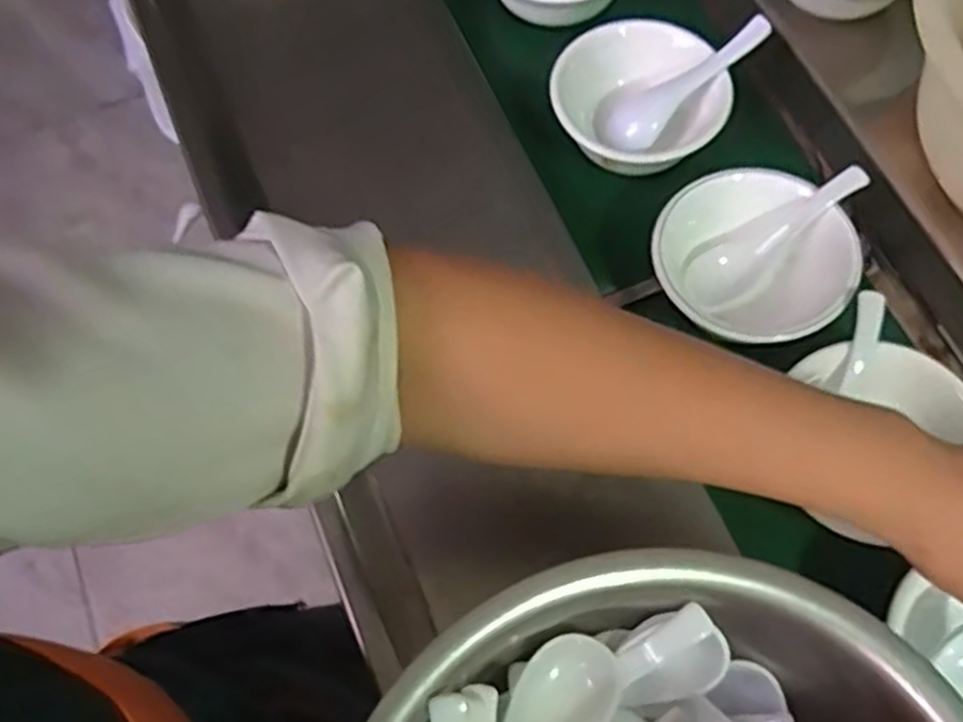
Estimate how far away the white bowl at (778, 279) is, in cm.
48.0
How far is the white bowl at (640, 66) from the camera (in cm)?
52.3
